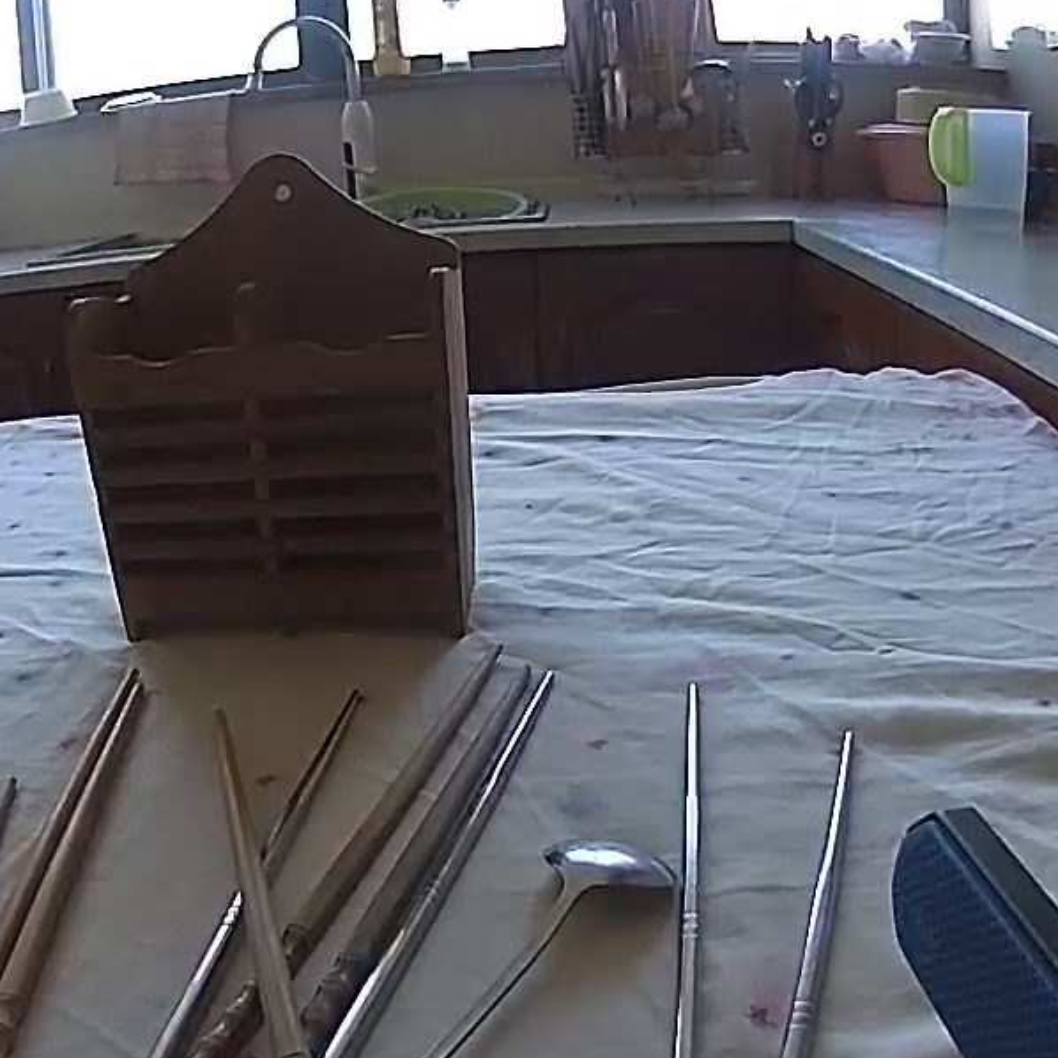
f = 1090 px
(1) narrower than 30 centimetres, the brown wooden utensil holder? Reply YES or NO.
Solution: YES
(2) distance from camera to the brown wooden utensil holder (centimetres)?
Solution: 39.5 centimetres
